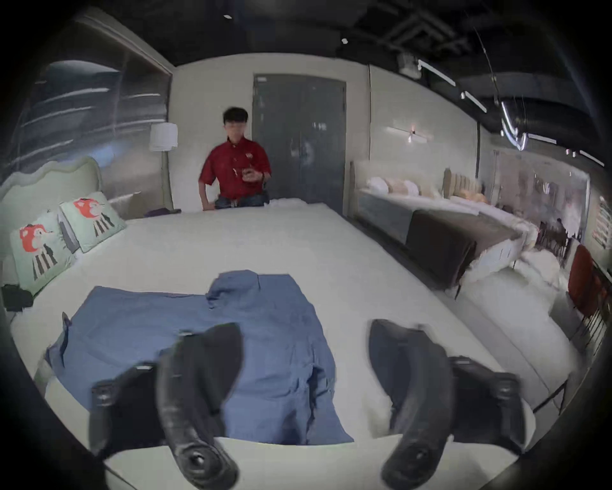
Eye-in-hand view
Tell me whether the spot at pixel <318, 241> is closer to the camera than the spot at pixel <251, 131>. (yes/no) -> Yes.
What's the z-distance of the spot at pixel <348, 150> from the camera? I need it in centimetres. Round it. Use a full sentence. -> The distance from the camera to the spot at pixel <348, 150> is 259 centimeters.
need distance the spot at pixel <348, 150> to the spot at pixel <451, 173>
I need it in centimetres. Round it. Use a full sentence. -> Taking depth into account, the spot at pixel <348, 150> and the spot at pixel <451, 173> are 248 centimeters apart.
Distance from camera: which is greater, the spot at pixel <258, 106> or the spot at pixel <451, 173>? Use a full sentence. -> Comparing the spot at pixel <451, 173> and the spot at pixel <258, 106>, the more distant object is the spot at pixel <451, 173>.
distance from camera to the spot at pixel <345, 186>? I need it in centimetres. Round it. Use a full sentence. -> The spot at pixel <345, 186> is at a depth of 283 centimeters.
